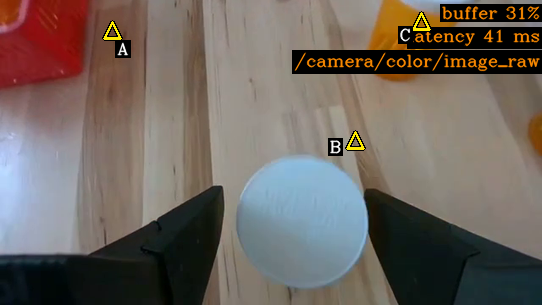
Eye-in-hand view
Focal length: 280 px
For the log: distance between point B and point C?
7.0 cm

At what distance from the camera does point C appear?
13.1 cm

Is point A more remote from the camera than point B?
yes

